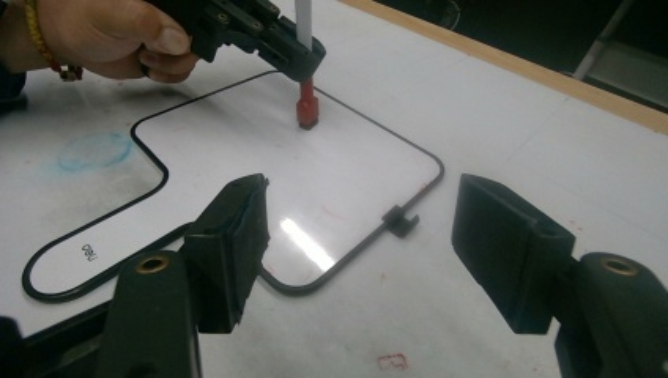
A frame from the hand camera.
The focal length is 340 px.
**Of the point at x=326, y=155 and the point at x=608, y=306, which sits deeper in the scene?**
The point at x=326, y=155 is further.

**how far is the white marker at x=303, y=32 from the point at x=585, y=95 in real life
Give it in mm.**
It's about 347 mm.

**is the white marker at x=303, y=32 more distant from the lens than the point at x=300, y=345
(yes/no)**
Yes

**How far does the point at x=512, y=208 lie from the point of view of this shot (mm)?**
Approximately 79 mm.

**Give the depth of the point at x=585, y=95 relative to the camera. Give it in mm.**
The camera is 387 mm from the point at x=585, y=95.

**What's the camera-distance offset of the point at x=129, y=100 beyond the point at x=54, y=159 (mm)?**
57 mm.

